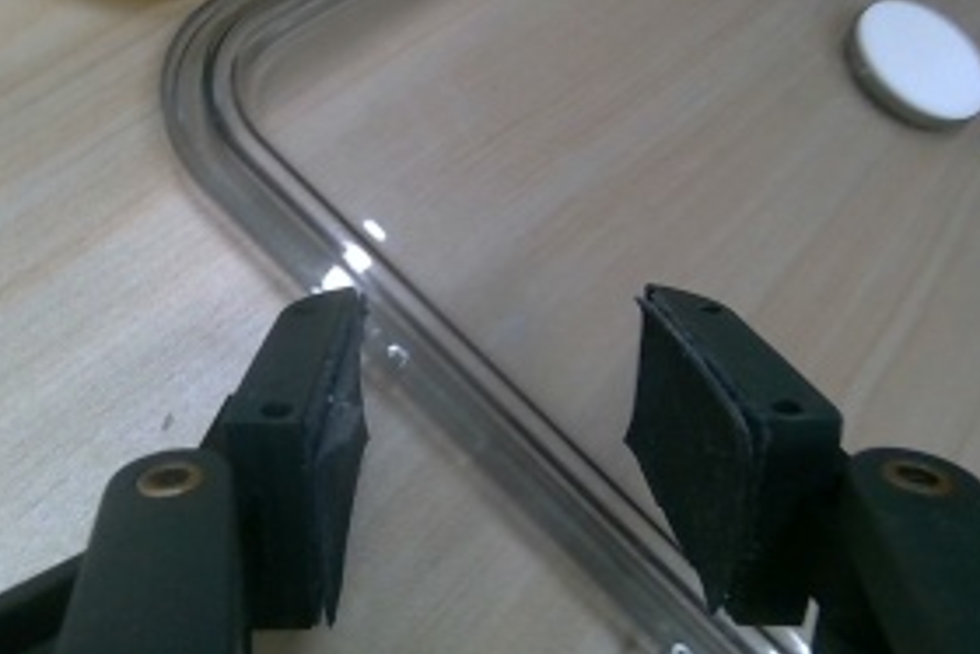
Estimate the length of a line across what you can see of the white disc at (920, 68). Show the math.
Real size: about 3.5 cm
Endpoints: (861, 9), (970, 118)
Apparent size = sqrt((970 - 861)^2 + (118 - 9)^2) = 154 px
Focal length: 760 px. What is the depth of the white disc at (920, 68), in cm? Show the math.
Depth = focal length * real size / apparent size = 760 * 3.5 / 154 = 17.3 cm
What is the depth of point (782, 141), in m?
0.163
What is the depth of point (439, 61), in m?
0.148
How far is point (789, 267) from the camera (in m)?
0.149
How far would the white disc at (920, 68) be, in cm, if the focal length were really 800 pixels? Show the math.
Depth = focal length * real size / apparent size = 800 * 3.5 / 154 = 18.2 cm
